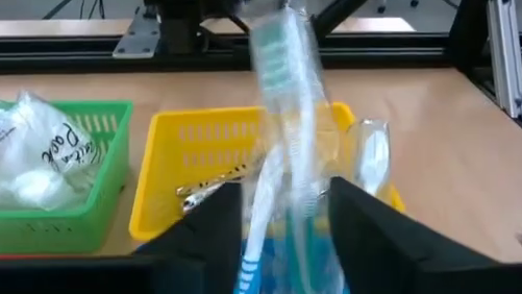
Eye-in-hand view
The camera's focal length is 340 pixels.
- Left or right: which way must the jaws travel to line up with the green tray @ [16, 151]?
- Left
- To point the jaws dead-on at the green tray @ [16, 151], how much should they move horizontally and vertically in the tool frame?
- Left by 0.155 m, down by 0.027 m
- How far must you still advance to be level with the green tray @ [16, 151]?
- 0.090 m
